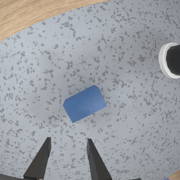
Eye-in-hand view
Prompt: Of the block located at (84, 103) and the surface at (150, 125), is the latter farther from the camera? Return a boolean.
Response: true

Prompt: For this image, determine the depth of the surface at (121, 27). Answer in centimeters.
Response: 26.1 cm

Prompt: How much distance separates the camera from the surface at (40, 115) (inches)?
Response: 10.5 in

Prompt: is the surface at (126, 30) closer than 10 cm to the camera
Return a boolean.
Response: false

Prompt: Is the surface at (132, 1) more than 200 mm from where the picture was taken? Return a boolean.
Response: true

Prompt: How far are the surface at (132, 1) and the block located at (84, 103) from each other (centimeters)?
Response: 27.5 cm

